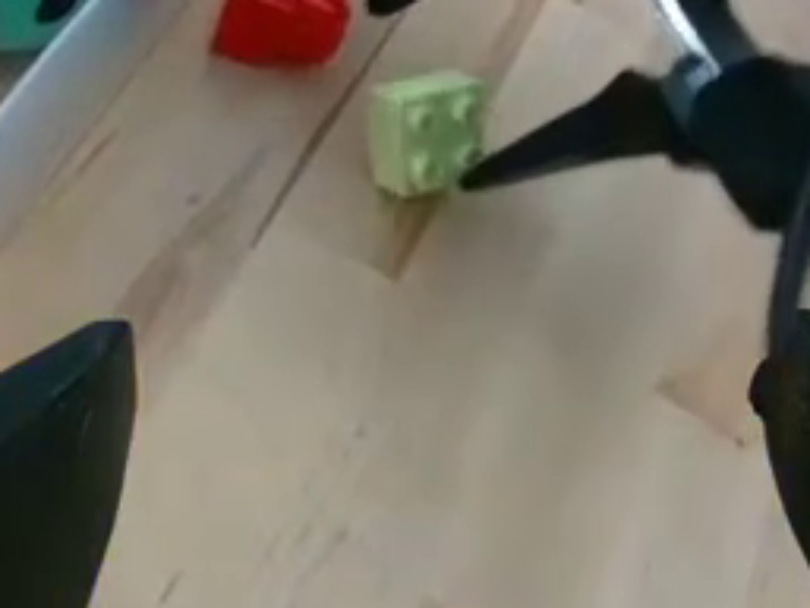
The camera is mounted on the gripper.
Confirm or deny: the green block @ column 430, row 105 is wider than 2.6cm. Yes
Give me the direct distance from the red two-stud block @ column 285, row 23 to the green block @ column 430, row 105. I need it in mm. ~54mm
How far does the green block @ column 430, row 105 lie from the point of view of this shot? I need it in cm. ~32.5cm
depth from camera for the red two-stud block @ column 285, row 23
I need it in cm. ~33.1cm
